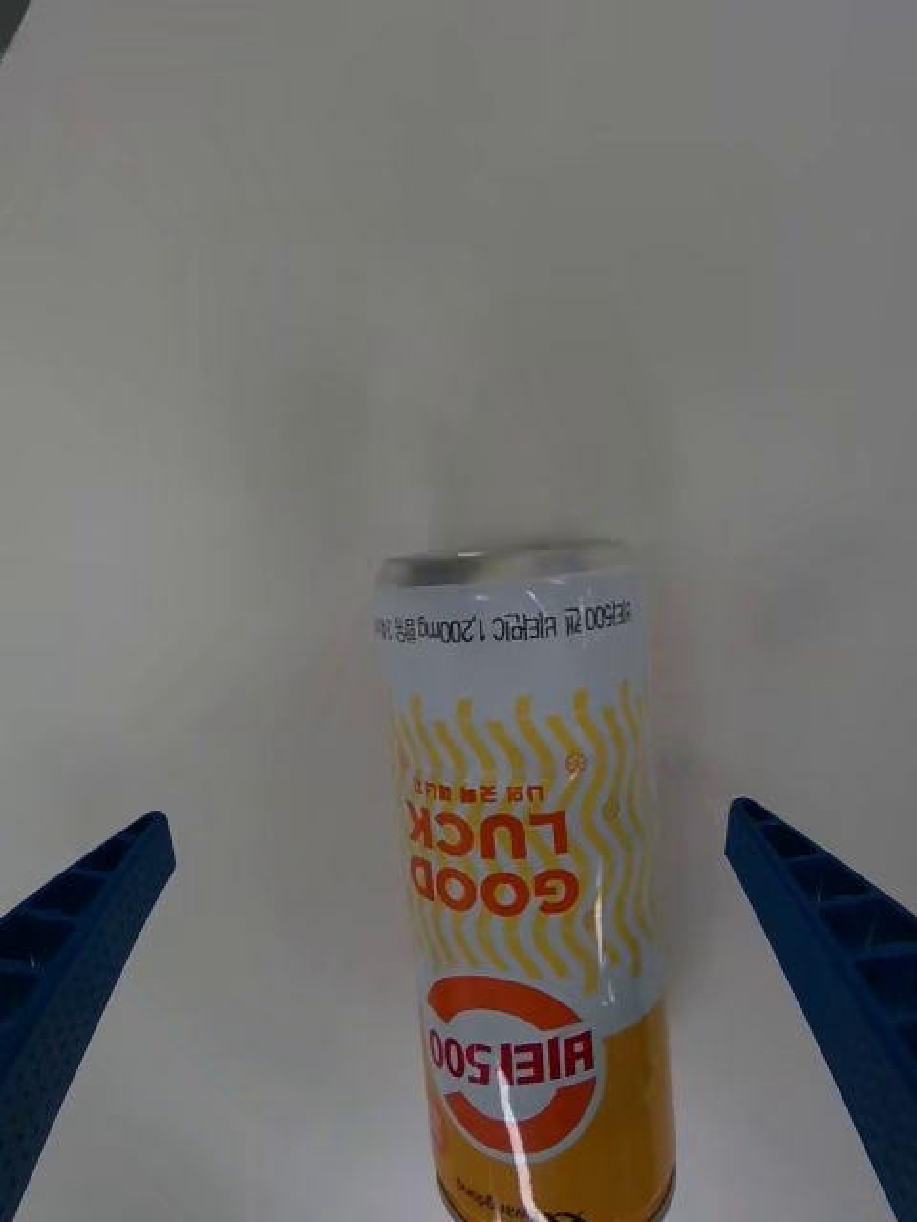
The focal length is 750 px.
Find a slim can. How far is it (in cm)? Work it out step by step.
Position in the image: (530, 879)
Edges: (410, 895), (654, 879)
Size in the image = √((654 - 410)² + (895 - 879)²) = 245 px
Actual size ≈ 4.6 cm
Depth = focal length × actual size / size in the image = 750 × 4.6 / 245 = 14.1 cm
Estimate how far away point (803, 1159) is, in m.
0.172
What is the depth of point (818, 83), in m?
0.146
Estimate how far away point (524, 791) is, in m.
0.128
